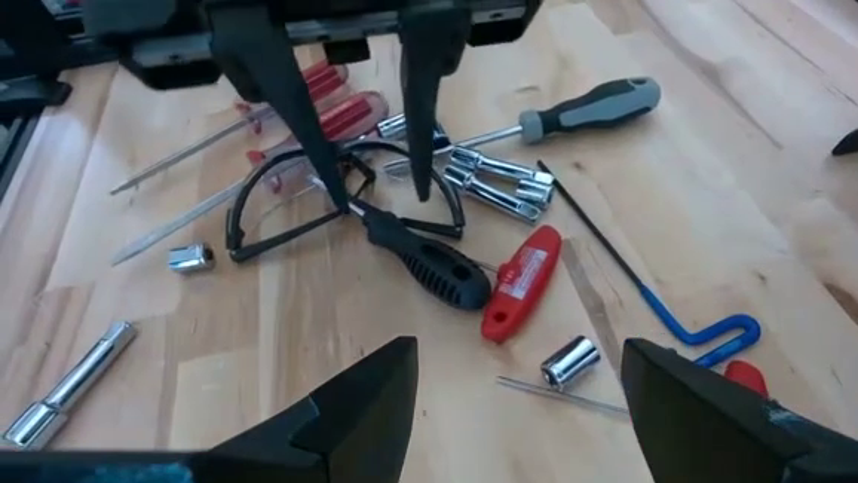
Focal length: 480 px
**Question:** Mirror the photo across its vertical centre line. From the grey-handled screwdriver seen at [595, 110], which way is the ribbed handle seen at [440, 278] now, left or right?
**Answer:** right

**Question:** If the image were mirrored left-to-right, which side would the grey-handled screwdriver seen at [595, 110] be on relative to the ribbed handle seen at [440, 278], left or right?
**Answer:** left

